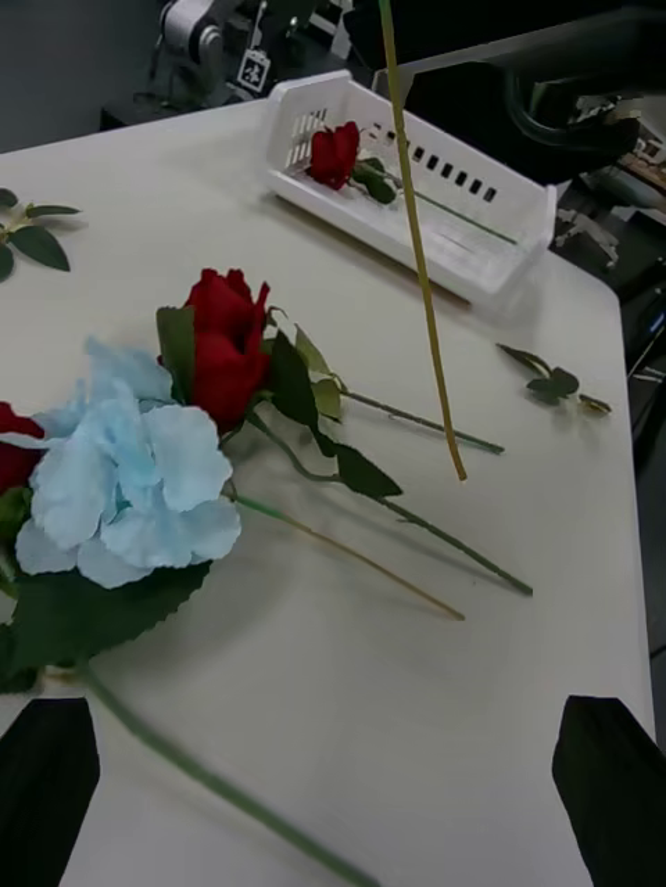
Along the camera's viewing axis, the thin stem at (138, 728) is 257 mm out.
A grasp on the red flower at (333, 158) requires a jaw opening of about 58 mm.
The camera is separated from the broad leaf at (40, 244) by 457 mm.
